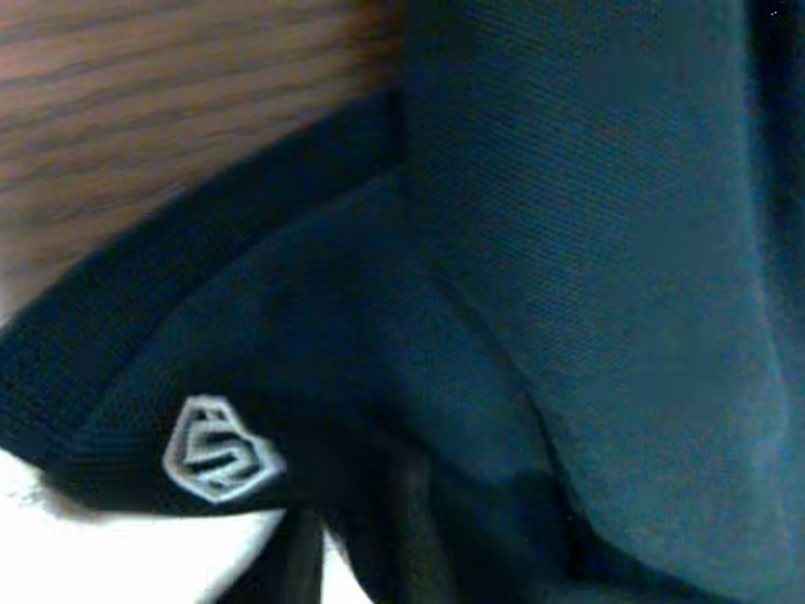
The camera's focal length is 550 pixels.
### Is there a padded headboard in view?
No.

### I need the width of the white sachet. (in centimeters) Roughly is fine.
I can't spot any white sachet.

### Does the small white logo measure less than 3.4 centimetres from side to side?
Yes.

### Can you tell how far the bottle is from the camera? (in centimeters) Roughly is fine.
I can't answer that: there isn't a bottle in the photo.

